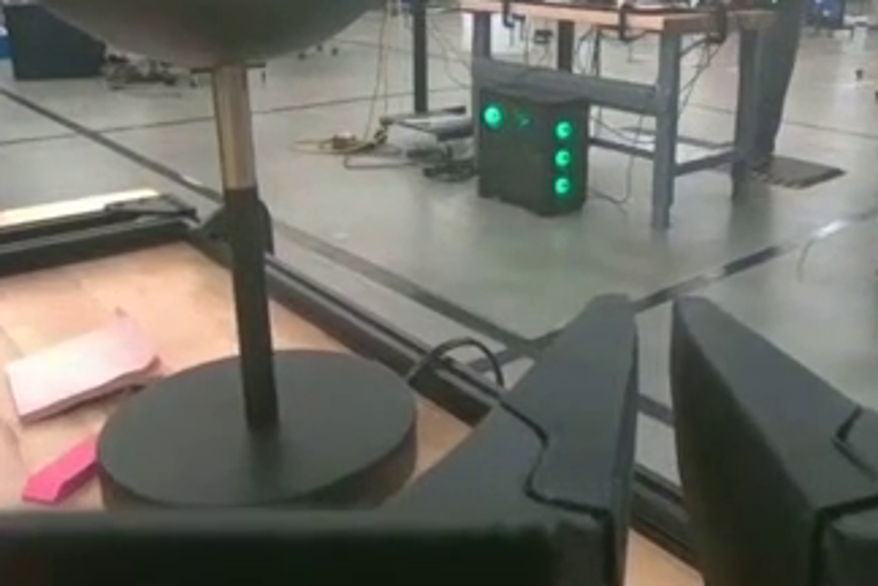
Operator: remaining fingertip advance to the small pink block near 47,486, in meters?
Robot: 0.246 m.
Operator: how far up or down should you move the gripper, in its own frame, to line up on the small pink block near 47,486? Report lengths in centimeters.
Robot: 21.4 cm down.
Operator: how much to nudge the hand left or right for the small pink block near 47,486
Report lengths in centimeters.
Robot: 26.0 cm to the left.
